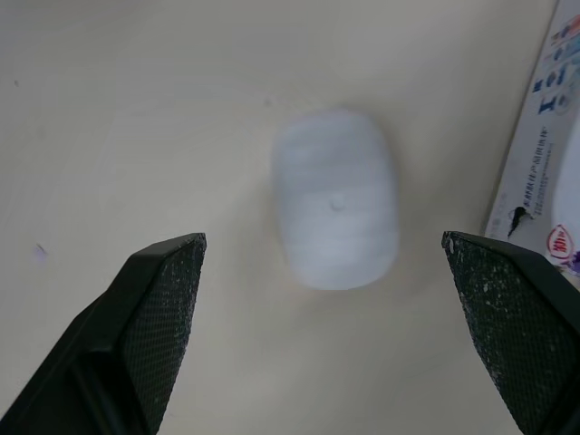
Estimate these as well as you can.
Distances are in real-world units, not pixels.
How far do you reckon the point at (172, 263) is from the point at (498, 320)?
Looks like 0.072 m.
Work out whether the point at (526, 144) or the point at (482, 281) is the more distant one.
The point at (526, 144) is further away.
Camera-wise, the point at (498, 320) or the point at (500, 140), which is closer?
the point at (498, 320)
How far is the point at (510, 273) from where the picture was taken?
0.072 m or so.
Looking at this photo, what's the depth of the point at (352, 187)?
I'd say 0.127 m.
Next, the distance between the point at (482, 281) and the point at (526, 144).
It's about 0.076 m.
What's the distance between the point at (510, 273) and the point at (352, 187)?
Roughly 0.064 m.
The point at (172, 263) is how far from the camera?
About 0.077 m from the camera.
